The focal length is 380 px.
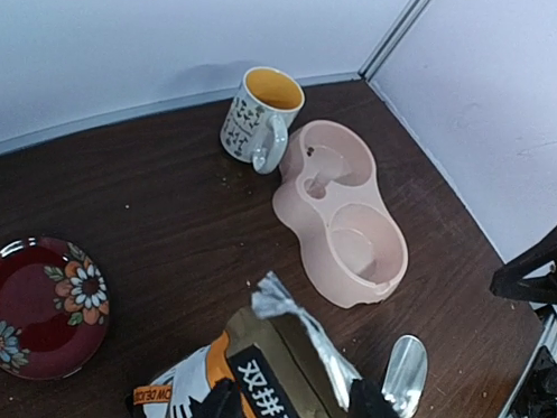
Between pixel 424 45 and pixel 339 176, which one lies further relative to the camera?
pixel 424 45

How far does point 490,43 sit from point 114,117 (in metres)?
0.71

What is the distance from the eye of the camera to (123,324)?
375mm

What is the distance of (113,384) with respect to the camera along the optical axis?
33.7 centimetres

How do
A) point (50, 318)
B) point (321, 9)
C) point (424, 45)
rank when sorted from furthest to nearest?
point (424, 45), point (321, 9), point (50, 318)

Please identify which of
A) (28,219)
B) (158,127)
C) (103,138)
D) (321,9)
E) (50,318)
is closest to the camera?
(50,318)

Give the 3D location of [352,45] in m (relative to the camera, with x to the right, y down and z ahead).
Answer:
(0.158, -0.353, 0.751)

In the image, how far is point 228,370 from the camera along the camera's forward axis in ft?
0.49

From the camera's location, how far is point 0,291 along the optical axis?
322mm

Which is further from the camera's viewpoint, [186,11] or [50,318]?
[186,11]

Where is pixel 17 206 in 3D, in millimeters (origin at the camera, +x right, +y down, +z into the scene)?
(-317, -1, 384)

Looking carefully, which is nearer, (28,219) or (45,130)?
(28,219)

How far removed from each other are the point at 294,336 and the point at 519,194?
0.76 metres

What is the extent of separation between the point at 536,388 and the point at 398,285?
37.3 centimetres

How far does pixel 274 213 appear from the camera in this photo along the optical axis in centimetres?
53.2

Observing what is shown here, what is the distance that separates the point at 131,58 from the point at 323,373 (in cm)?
49.0

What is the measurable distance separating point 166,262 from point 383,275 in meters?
0.30

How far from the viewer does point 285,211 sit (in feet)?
1.71

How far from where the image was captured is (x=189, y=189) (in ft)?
1.63

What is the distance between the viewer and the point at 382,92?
0.87 meters

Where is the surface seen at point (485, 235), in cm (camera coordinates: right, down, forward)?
(47.6, 6.4, 77.7)

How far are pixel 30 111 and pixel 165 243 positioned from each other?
10.30 inches

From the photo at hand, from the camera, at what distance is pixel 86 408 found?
0.31 meters
